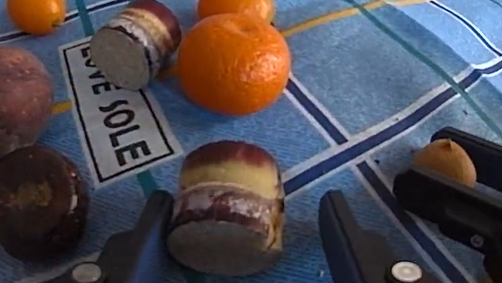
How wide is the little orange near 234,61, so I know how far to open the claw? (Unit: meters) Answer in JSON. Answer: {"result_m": 0.044}
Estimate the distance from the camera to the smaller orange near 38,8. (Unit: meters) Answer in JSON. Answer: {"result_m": 0.185}
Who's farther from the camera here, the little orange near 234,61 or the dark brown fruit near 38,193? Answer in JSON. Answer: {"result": "little orange"}
